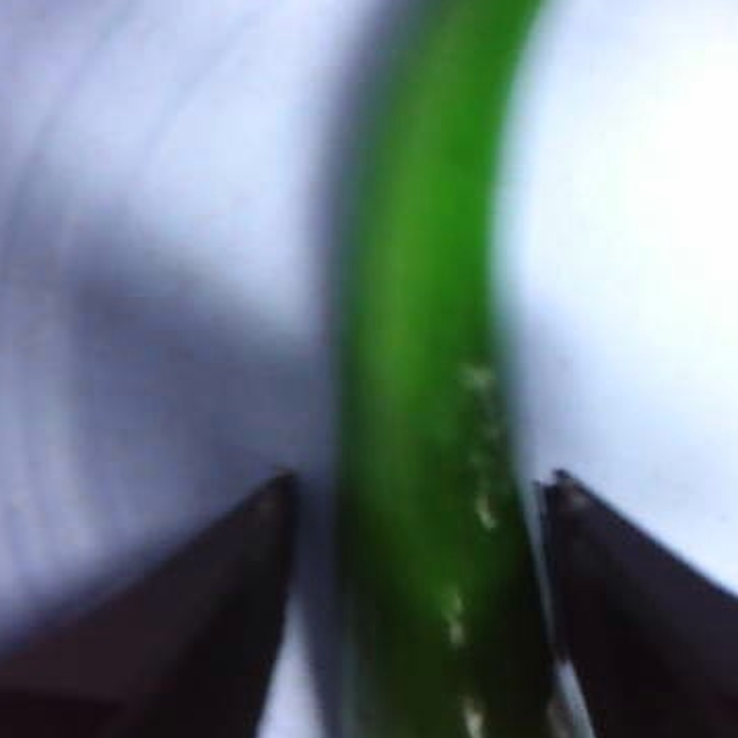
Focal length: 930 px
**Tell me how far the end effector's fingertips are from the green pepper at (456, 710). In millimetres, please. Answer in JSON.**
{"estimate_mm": 27}

